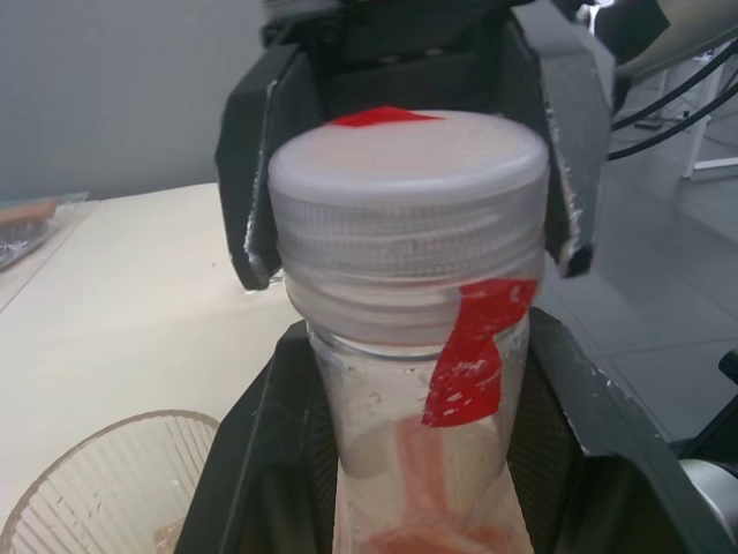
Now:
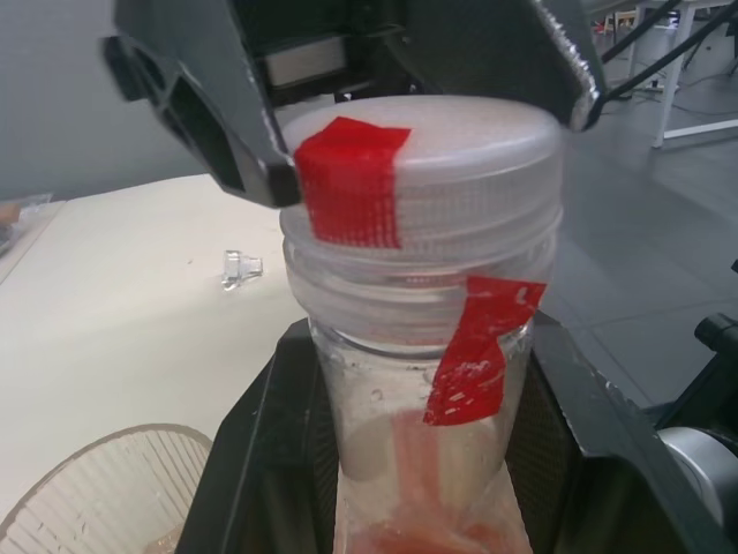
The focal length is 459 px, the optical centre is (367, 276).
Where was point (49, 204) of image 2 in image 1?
[83, 203]
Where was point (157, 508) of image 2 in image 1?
[169, 494]
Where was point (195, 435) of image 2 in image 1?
[212, 423]
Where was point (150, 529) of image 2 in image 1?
[161, 514]
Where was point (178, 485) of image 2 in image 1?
[190, 472]
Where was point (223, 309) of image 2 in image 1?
[243, 312]
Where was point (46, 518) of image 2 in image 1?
[65, 493]
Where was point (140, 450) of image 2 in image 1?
[157, 435]
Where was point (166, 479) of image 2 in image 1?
[180, 466]
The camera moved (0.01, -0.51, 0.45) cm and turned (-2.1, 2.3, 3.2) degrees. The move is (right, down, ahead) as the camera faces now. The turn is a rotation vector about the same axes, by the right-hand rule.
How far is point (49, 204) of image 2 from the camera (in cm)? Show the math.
In image 1: (83, 203)
Lens distortion: small
With the camera's turn undone = (83, 203) rotated by (2.1, -2.3, -3.2) degrees = (51, 201)
Disparity in y = 201 - 204 = -3 px, too small to triangulate
Estimated depth ≈ 60.1 cm
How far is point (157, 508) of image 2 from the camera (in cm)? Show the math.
In image 1: (169, 494)
Lens distortion: small
With the camera's turn undone = (169, 494) rotated by (2.1, -2.3, -3.2) degrees = (163, 489)
Disparity in y = 489 - 508 = -19 px
Pixels from centre = 489 - 276 = 213 px
Depth = (focal length * move down - pixels from centre * move ahead) / disparity = (459 * (-0.51) - 213 * 0.45) / (-19) = (-234.09 - 95.85) / (-19) = -329.94 / (-19) = 17.4 cm
